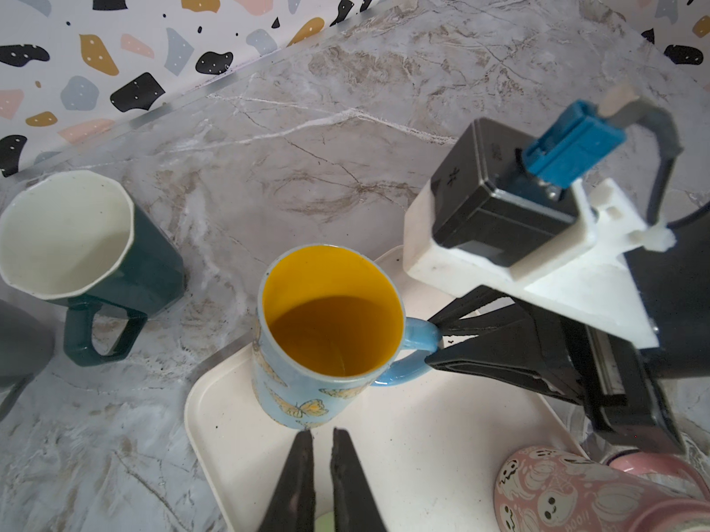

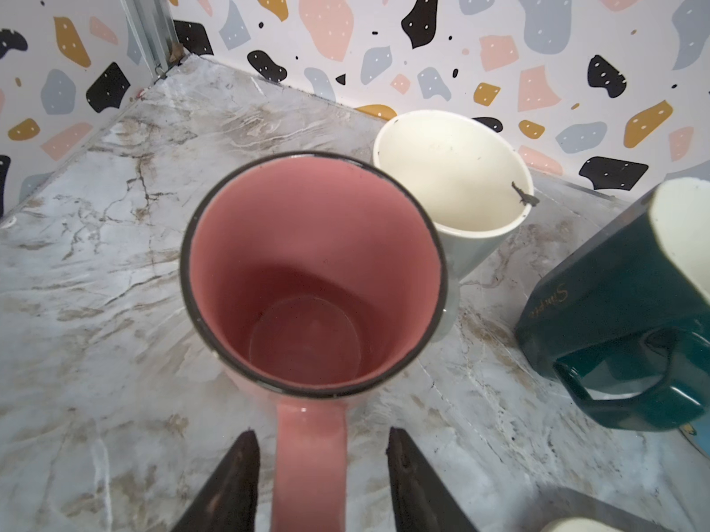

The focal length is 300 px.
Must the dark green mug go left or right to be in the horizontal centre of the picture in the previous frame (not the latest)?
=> right
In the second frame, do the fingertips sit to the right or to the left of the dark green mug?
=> left
